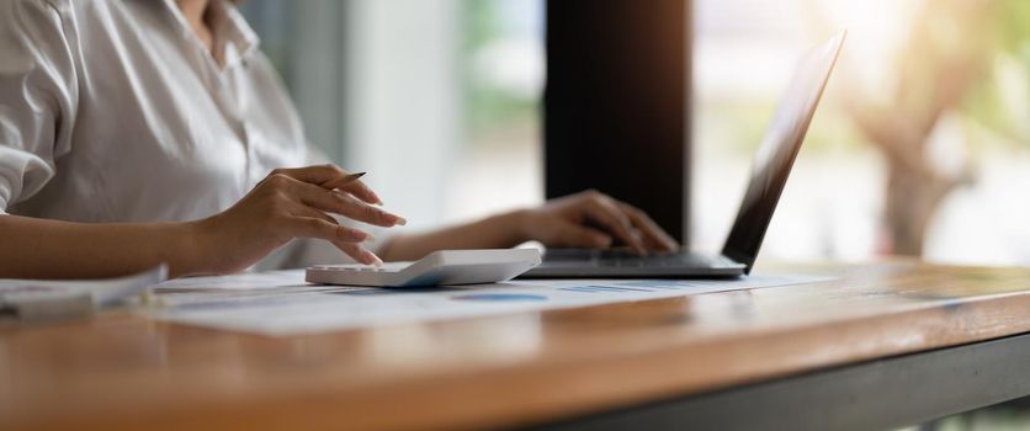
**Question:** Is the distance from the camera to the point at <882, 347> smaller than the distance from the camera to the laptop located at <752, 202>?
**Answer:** Yes.

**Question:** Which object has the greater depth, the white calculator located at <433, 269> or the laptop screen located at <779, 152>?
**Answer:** The laptop screen.

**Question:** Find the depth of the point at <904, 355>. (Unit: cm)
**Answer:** I'd say 91.6 cm.

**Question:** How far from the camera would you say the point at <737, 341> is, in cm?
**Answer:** I'd estimate 81.0 cm.

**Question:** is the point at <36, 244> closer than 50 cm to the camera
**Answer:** No.

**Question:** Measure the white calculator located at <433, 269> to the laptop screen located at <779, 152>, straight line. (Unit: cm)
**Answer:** My estimate is 35.6 cm.

